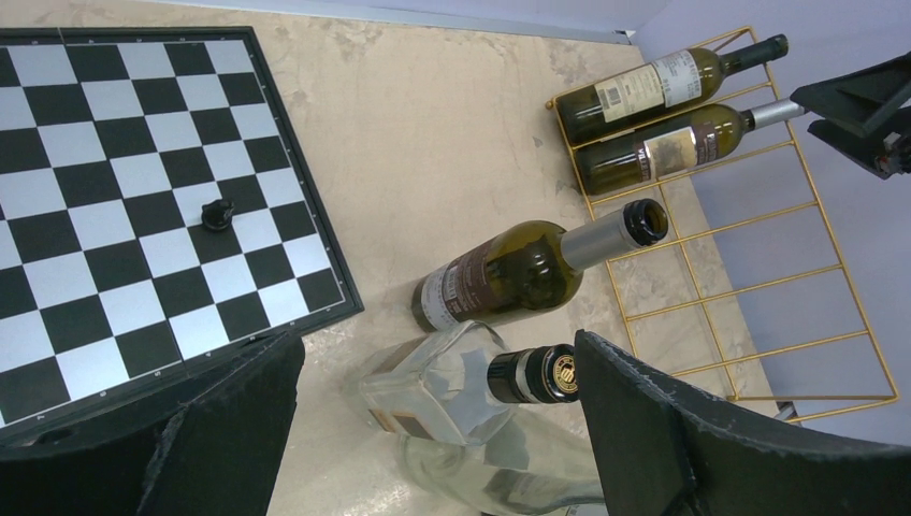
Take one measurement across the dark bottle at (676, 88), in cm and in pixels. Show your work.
Real size ≈ 7.2 cm
Endpoints: (665, 57), (684, 109)
Apparent size = sqrt((684 - 665)^2 + (109 - 57)^2) = 55 px
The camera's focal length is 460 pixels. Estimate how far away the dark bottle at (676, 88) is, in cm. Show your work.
Depth = focal length * real size / apparent size = 460 * 7.2 / 55 = 60.2 cm
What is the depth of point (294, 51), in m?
0.513
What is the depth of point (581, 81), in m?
0.753
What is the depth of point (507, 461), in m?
0.319
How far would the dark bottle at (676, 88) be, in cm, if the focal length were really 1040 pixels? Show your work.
Depth = focal length * real size / apparent size = 1040 * 7.2 / 55 = 136.1 cm
